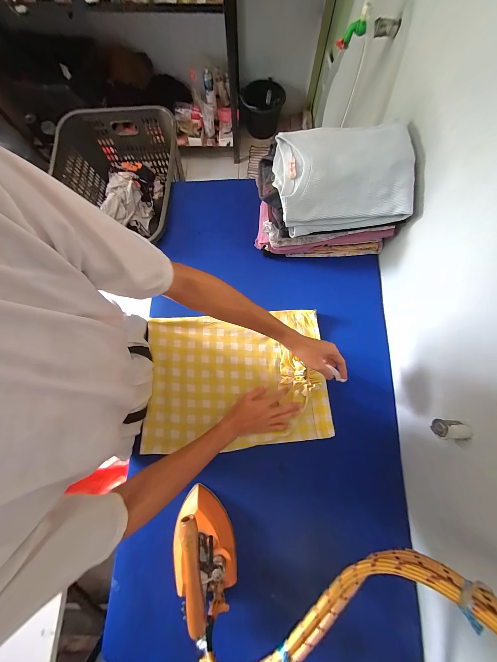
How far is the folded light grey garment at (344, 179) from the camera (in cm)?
52.4
